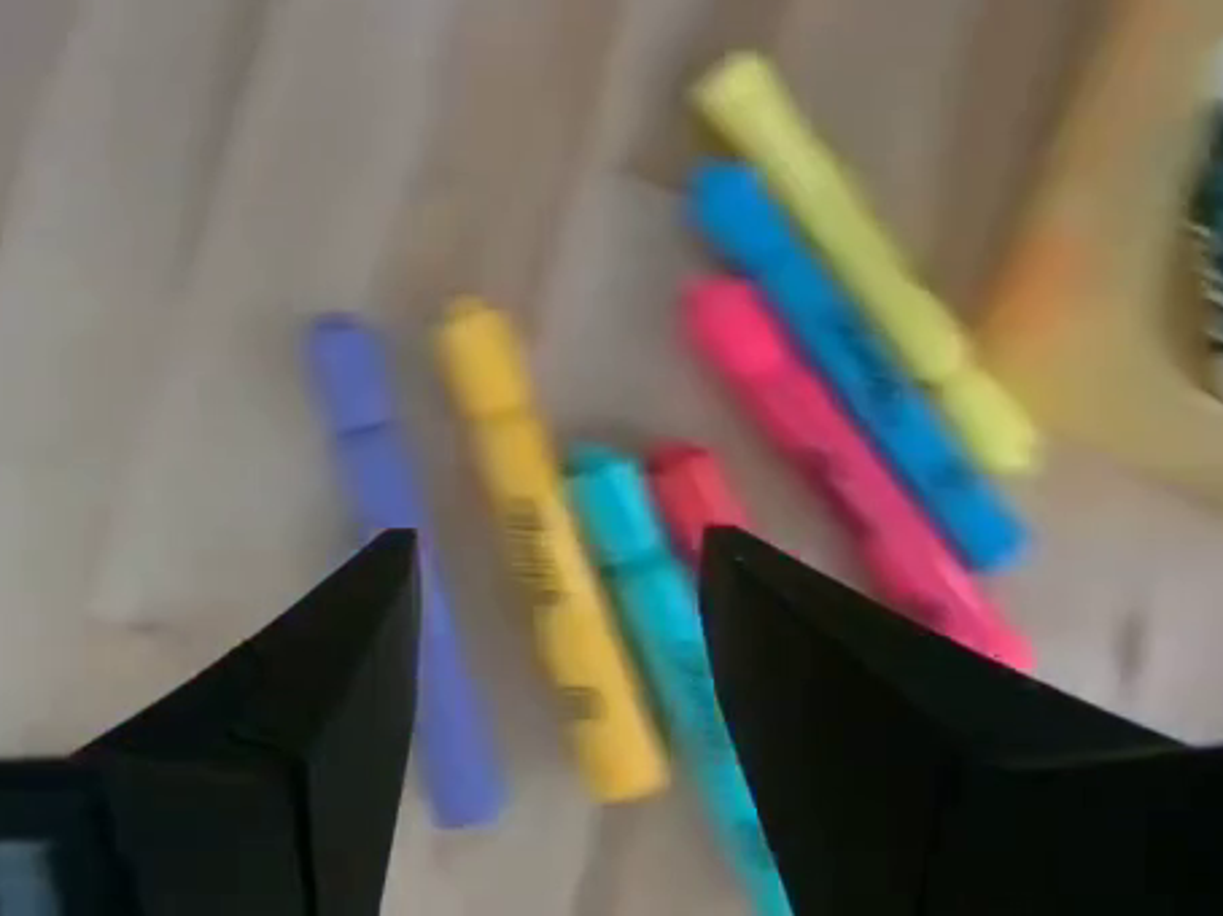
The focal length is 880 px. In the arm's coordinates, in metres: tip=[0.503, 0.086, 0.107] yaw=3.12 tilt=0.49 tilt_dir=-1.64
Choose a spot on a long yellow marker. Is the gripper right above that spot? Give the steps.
Long yellow marker: at (615, 739)
Spot straight below the gripper: (527, 559)
Offset right in the picture ~ 0.021 m
Offset up in the picture ~ -0.042 m
Picture right, in the arm's axes = (cos(yaw), sin(yaw)) = (cos(3.12), sin(3.12)) = (-1.000, 0.022)
Picture up, in the arm's axes = (-sin(yaw), cos(yaw)) = (-0.022, -1.000)
Move = offset right * picture right + offset up * picture up = 0.021 * (-1.000, 0.022) + (-0.042) * (-0.022, -1.000) = (-0.020, 0.042) m
Target = tip + move = (0.503, 0.086) + (-0.020, 0.042) = (0.483, 0.128) m
Distance to move = sqrt((-0.020)**2 + 0.042**2) = 0.047 m
Lined up (within 0.02 m)? 0.047 >= 0.02, so no
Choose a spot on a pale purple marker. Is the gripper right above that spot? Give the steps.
Pale purple marker: at (346, 351)
Spot straight below the gripper: (527, 559)
Offset right in the picture ~ -0.043 m
Offset up in the picture ~ 0.048 m
Picture right, in the arm's axes = (cos(yaw), sin(yaw)) = (cos(3.12), sin(3.12)) = (-1.000, 0.022)
Picture up, in the arm's axes = (-sin(yaw), cos(yaw)) = (-0.022, -1.000)
Move = offset right * picture right + offset up * picture up = -0.043 * (-1.000, 0.022) + 0.048 * (-0.022, -1.000) = (0.042, -0.049) m
Target = tip + move = (0.503, 0.086) + (0.042, -0.049) = (0.545, 0.037) m
Distance to move = sqrt(0.042**2 + (-0.049)**2) = 0.065 m
Lined up (within 0.02 m)? 0.065 >= 0.02, so no
